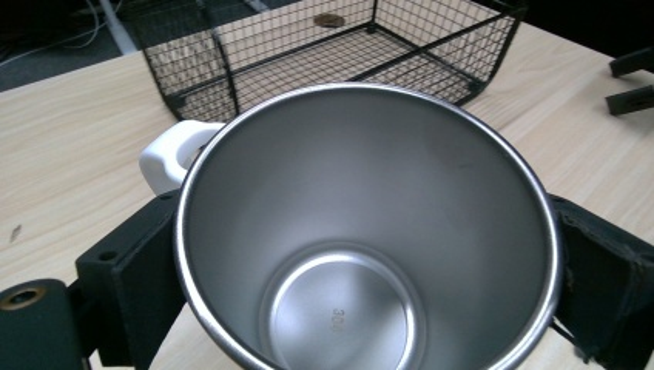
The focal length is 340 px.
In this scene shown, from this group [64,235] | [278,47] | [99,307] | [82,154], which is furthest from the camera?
[278,47]

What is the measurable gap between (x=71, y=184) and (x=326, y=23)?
394 millimetres

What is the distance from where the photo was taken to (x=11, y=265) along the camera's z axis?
24.4 centimetres

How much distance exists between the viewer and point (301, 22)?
0.508m

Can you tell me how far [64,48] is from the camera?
166.1cm

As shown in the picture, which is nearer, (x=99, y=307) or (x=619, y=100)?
(x=99, y=307)

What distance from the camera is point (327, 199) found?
0.110 metres

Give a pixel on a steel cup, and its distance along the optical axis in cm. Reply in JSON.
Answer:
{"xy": [363, 232], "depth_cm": 11.6}

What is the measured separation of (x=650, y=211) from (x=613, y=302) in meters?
0.329

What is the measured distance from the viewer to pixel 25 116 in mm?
349

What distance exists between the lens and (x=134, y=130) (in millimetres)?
342

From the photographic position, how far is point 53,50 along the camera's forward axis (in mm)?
1651

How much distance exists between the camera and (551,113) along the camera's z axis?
0.385 m

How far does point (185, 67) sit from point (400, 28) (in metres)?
0.312

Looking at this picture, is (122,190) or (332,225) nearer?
(332,225)

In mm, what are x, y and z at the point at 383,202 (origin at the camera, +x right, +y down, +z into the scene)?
(18, 6, 109)

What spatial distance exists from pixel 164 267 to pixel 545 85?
49.0cm

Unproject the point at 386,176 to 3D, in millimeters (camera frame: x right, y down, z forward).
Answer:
(19, -3, 105)
